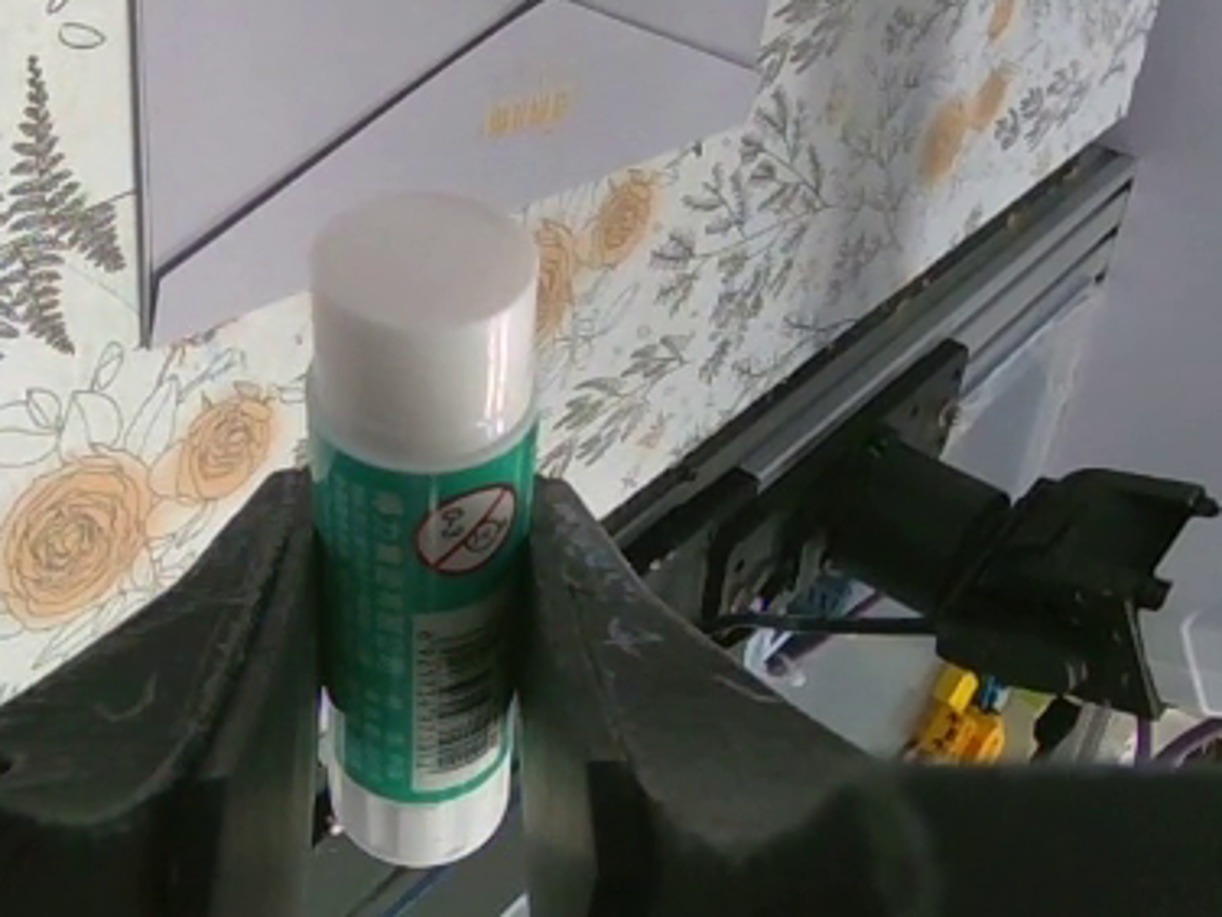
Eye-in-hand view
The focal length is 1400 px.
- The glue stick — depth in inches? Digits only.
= 4.3
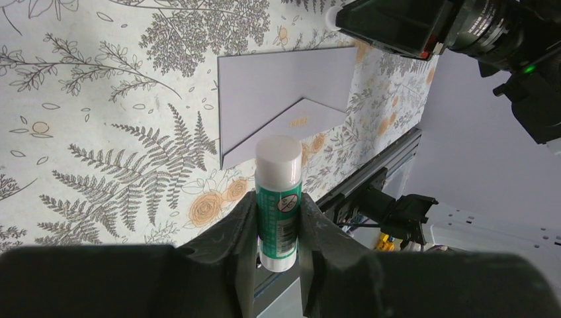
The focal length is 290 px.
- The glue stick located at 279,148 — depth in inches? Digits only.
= 4.3
